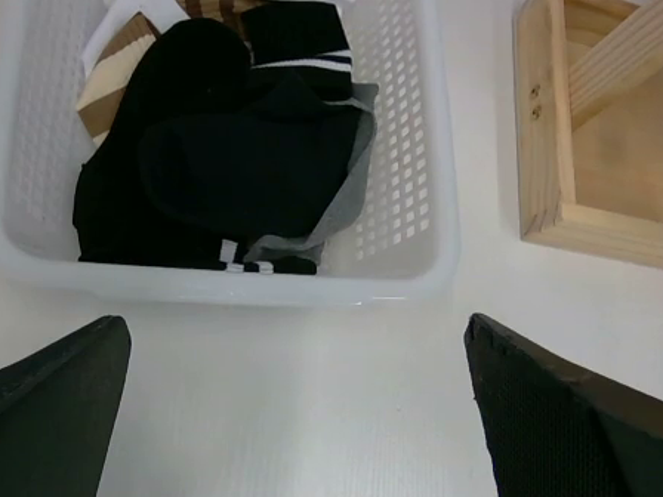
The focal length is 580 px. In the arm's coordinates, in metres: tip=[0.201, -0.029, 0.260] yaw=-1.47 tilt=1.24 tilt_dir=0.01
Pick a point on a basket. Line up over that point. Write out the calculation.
Basket: pixel (395, 253)
Where the gripper would land: (200, 414)
Offset right in the picture ≈ 0.113 m
Offset up in the picture ≈ 0.096 m
Picture right, in the arm's axes = (cos(yaw), sin(yaw)) = (cos(-1.47), sin(-1.47)) = (0.101, -0.995)
Picture up, in the arm's axes = (-sin(yaw), cos(yaw)) = (0.995, 0.101)
Move = offset right · picture right + offset up · picture up = 0.113 · (0.101, -0.995) + 0.096 · (0.995, 0.101) = (0.107, -0.103) m
Target = tip + move = (0.201, -0.029) + (0.107, -0.103) = (0.308, -0.132) m
Length of the move = √(0.107² + (-0.103)²) = 0.149 m
Lined up before moving (within 0.02 m)? 0.149 ≥ 0.02, so no
